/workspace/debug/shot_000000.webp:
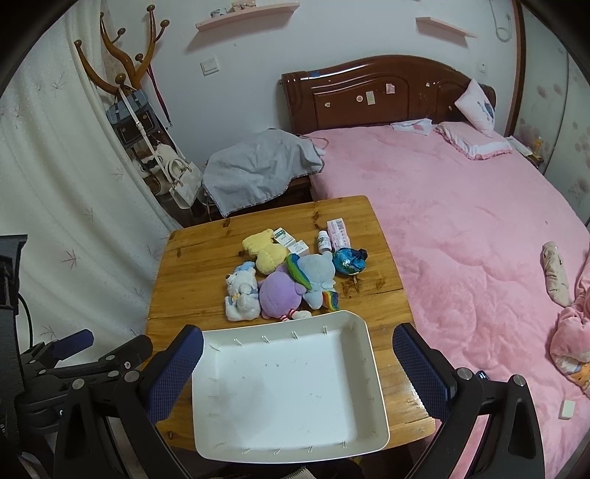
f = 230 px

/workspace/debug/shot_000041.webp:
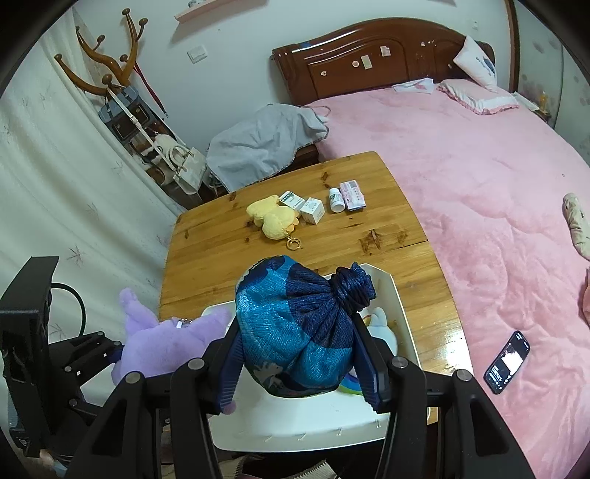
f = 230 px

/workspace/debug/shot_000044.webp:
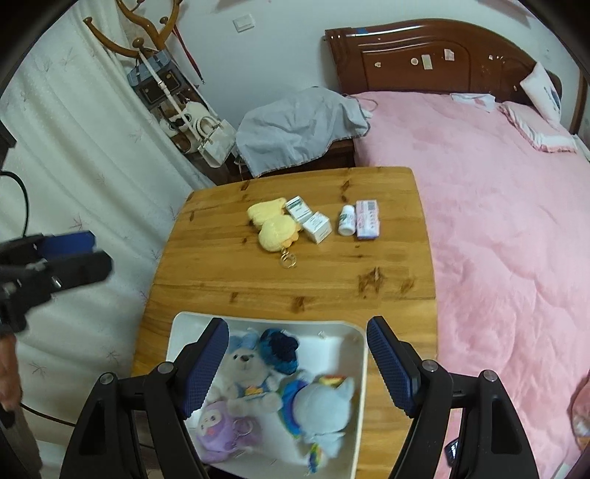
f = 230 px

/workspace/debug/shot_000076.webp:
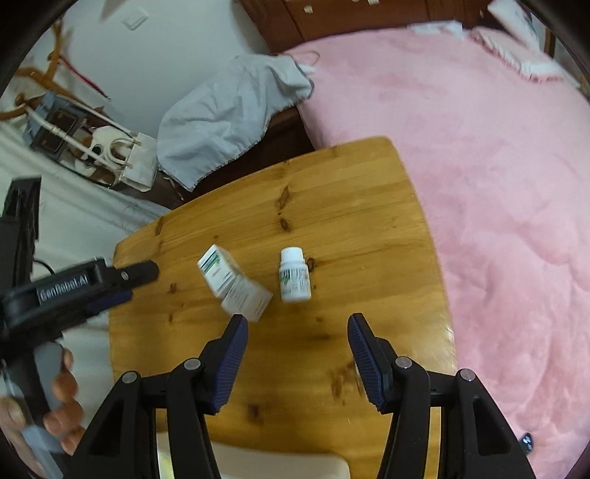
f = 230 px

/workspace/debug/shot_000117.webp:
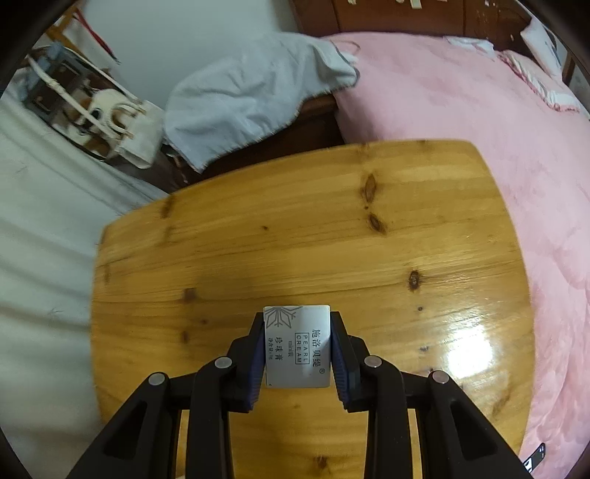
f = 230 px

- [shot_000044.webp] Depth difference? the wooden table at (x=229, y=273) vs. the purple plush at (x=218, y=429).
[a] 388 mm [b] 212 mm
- b
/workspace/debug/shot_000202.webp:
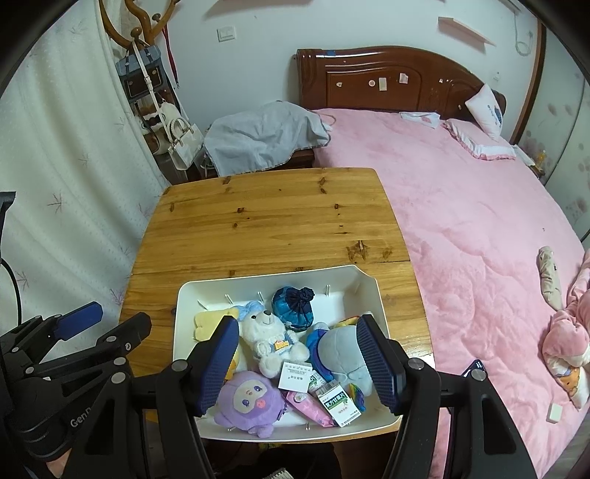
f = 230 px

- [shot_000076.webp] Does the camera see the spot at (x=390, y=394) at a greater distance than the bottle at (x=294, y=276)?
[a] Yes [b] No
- b
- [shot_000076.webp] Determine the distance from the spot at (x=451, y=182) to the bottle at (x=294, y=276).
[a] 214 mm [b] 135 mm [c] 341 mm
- c
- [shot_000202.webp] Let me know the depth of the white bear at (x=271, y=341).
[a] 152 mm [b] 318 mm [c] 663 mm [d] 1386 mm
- b
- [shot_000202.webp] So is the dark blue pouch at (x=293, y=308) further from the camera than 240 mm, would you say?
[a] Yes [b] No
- a
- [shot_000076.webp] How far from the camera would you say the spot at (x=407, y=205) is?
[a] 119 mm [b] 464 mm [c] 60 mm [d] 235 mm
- d
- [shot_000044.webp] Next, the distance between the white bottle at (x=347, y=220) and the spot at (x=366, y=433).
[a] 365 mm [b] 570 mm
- a
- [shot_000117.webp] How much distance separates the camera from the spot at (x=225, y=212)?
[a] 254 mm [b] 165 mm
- a
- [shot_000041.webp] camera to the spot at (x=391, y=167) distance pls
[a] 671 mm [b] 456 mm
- a
